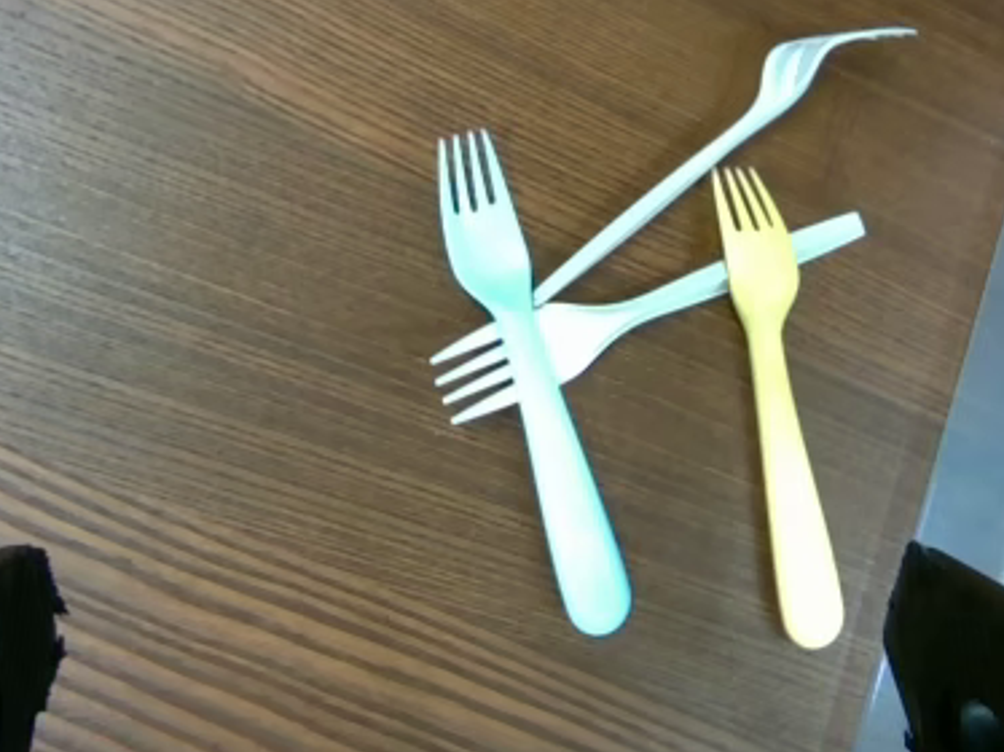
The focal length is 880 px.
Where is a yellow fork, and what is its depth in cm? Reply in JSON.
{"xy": [774, 414], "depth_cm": 28.7}
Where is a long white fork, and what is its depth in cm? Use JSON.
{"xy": [675, 186], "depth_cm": 28.9}
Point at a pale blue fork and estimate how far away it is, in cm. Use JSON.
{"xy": [540, 428], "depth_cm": 26.5}
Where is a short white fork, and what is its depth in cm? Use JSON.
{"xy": [650, 307], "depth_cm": 27.9}
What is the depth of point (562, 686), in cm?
26.5
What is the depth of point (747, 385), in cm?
29.1
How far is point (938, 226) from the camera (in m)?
0.315
